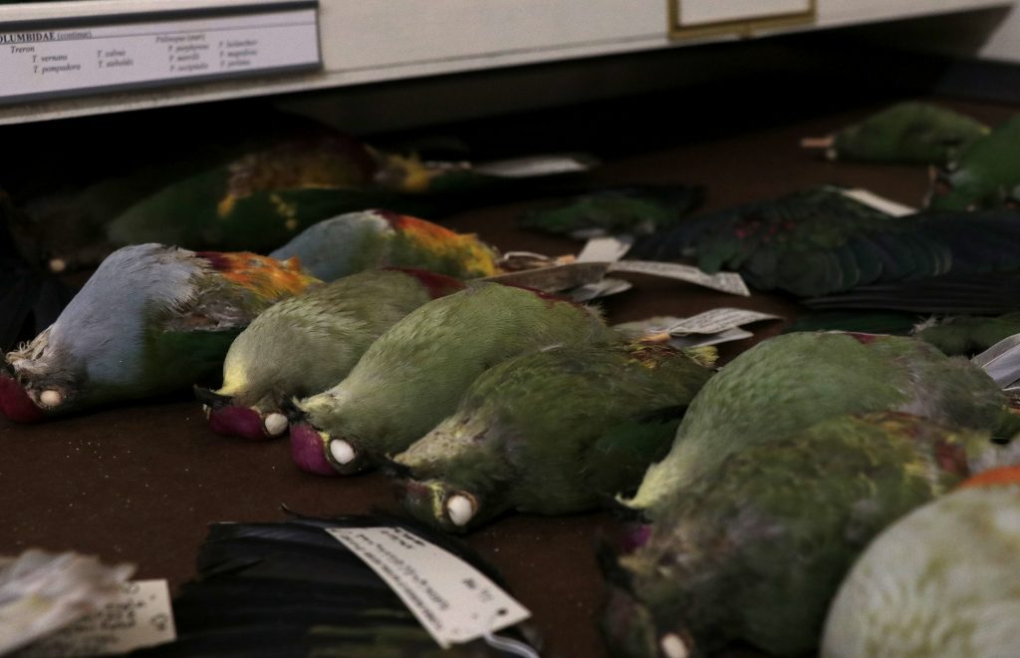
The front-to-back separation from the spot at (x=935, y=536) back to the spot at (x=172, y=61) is 0.292m.
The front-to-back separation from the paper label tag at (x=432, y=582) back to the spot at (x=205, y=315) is 0.137m.
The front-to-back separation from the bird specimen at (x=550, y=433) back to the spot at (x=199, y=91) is 0.216m.
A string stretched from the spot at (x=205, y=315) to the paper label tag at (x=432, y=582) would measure 0.186m.
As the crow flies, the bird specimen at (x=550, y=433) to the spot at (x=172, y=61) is 0.302m.
